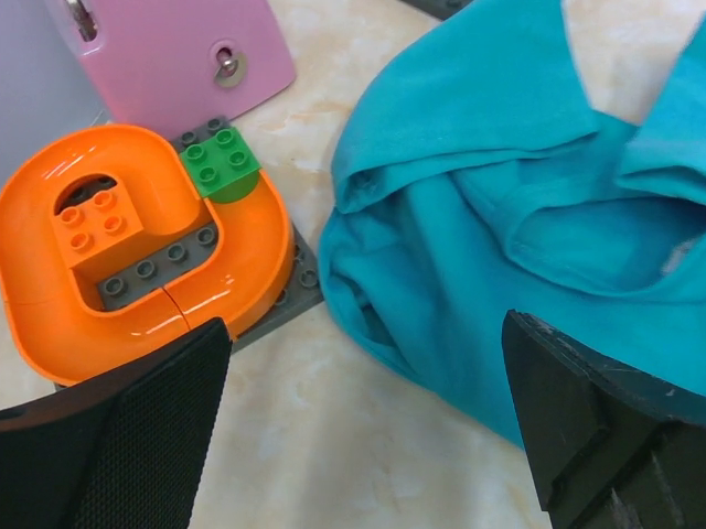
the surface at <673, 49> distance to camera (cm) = 27.2
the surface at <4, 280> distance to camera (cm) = 21.6
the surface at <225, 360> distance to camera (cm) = 14.3
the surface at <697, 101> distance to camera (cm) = 20.6
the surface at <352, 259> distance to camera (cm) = 21.3
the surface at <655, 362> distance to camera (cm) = 18.2
